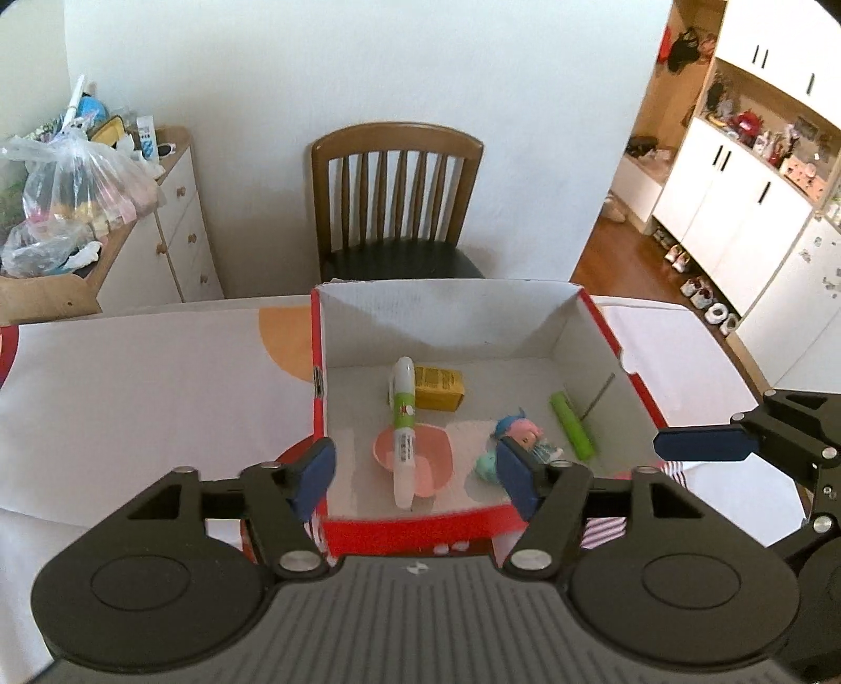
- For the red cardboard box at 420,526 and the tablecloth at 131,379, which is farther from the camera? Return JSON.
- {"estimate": "tablecloth"}
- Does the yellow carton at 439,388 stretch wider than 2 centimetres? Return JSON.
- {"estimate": true}
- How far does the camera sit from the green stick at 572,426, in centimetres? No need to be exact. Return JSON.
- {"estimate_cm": 38}
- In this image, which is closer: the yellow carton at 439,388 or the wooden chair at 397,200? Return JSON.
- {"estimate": "yellow carton"}
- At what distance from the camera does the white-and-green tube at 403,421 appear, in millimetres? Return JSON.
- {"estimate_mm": 327}
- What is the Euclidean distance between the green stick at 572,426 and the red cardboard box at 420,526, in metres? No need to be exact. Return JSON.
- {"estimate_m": 0.22}
